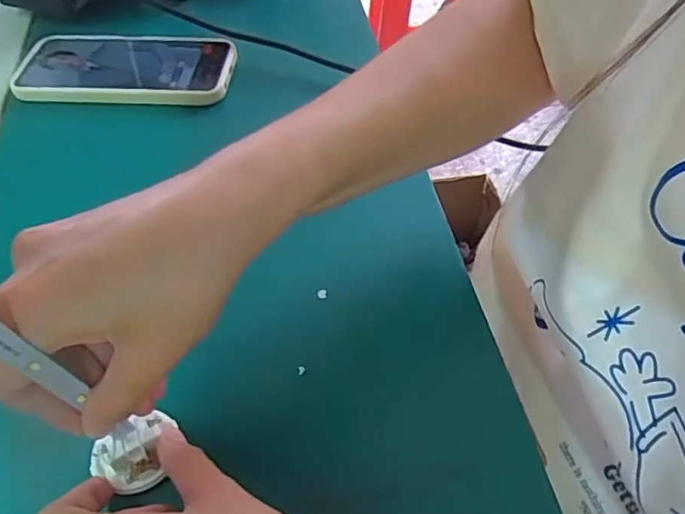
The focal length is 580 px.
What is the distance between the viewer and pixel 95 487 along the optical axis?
23.9cm

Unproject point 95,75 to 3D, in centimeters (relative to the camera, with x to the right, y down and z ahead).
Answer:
(-19.0, -13.9, 44.7)

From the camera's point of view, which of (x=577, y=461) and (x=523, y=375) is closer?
(x=577, y=461)

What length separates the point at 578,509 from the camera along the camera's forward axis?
0.929 feet

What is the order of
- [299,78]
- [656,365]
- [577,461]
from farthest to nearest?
[299,78] → [577,461] → [656,365]

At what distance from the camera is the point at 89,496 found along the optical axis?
23.4 centimetres

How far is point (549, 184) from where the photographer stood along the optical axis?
0.876 feet

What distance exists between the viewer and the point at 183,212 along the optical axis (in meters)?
0.20

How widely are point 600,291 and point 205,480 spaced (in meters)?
0.18

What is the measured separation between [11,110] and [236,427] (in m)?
0.33

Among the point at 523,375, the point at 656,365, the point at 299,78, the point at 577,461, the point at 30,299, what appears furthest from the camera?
the point at 299,78

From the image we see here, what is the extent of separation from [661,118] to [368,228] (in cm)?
16.3

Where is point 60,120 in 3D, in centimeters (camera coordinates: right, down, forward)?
(-21.7, -10.5, 44.7)

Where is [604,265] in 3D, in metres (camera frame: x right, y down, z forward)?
(0.112, 0.004, 0.246)

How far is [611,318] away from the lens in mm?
246

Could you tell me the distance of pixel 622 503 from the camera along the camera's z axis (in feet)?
0.90

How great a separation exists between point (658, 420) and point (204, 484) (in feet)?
0.60

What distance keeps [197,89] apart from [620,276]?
0.33m

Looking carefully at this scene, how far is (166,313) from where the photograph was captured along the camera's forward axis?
19.4 centimetres

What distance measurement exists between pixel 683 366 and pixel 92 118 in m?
0.42

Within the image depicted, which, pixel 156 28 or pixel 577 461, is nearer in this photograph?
pixel 577 461

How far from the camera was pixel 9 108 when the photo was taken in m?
0.45
